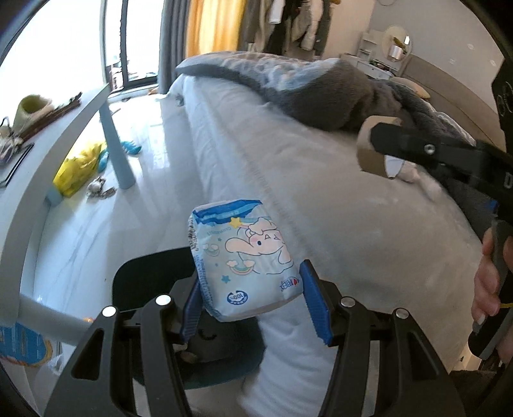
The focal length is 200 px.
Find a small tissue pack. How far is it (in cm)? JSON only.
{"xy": [245, 259], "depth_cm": 9.7}
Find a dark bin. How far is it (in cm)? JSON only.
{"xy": [192, 346], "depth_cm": 40.1}
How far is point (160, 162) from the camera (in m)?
0.83
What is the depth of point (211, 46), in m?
1.17
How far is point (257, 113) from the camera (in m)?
0.31
